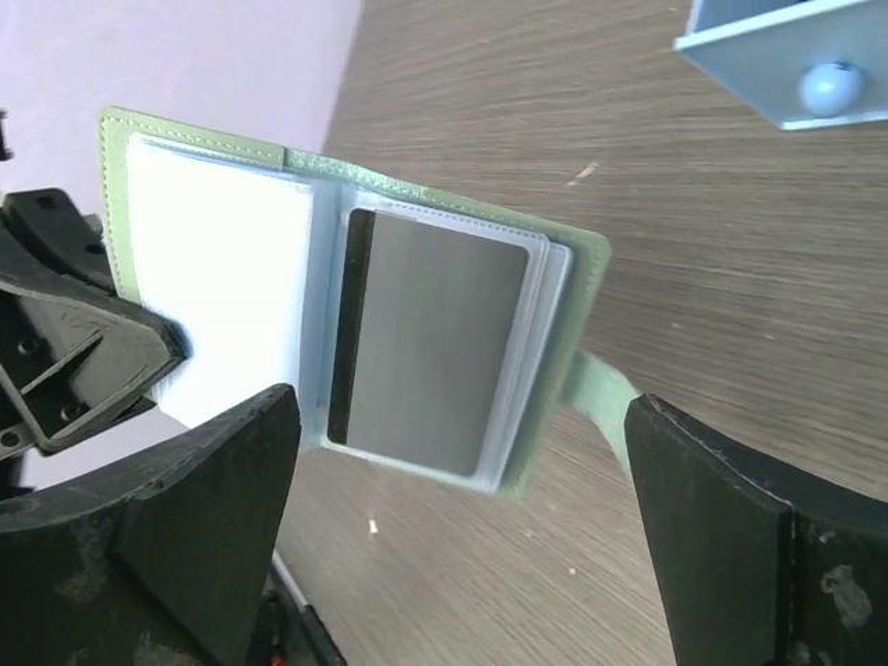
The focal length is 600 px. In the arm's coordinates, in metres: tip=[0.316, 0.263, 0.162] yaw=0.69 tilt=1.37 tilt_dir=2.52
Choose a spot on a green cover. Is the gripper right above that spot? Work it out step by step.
Green cover: pixel (125, 124)
Spot straight below the gripper: (756, 461)
Gap right in the picture: about -0.061 m
Gap up in the picture: about 0.084 m
Picture right, in the arm's axes = (cos(yaw), sin(yaw)) = (cos(0.69), sin(0.69)) = (0.771, 0.637)
Picture up, in the arm's axes = (-sin(yaw), cos(yaw)) = (-0.637, 0.771)
Move = gap right * picture right + gap up * picture up = -0.061 * (0.771, 0.637) + 0.084 * (-0.637, 0.771) = (-0.101, 0.026) m
Target = tip + move = (0.316, 0.263) + (-0.101, 0.026) = (0.215, 0.289) m
Distance to move = sqrt((-0.101)^2 + 0.026^2) = 0.104 m
Lined up (within 0.02 m)? 0.104 >= 0.02, so no
